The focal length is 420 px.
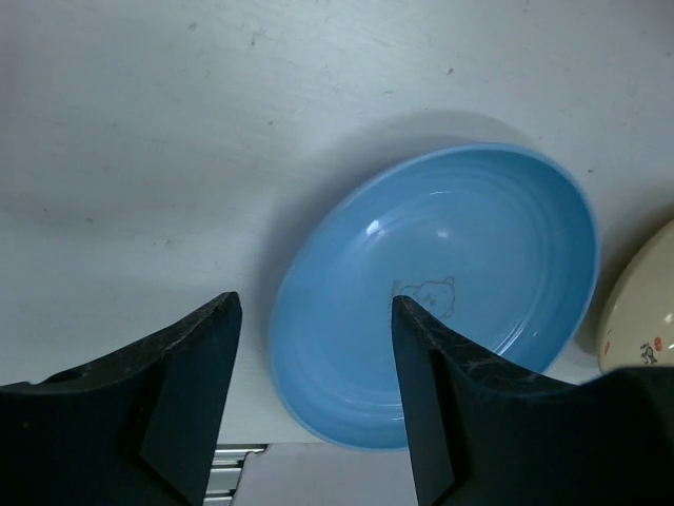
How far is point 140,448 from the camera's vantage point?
0.246ft

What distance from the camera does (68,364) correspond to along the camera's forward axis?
207 millimetres

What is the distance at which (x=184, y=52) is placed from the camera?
0.528ft

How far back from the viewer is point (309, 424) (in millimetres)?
235

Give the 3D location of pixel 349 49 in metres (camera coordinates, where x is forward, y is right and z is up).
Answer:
(0.177, 0.009, 0.089)

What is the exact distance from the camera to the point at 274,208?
0.655ft

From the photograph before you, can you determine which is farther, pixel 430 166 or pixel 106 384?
pixel 430 166

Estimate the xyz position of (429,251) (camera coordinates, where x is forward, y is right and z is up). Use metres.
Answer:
(0.234, 0.057, 0.003)

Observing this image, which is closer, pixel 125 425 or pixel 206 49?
pixel 125 425

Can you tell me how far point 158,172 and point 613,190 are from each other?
26.2 cm

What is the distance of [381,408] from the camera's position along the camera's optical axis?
27.1 cm

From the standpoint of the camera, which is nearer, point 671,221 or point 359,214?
point 359,214

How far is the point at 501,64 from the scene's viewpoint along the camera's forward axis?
198mm

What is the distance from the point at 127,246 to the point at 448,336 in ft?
0.498

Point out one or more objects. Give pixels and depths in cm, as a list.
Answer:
- blue plate [474, 242]: 24.0 cm
- tabletop [126, 127]: 16.7 cm

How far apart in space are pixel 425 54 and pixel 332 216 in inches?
3.38

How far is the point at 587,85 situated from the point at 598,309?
167mm

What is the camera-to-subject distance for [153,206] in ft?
0.603
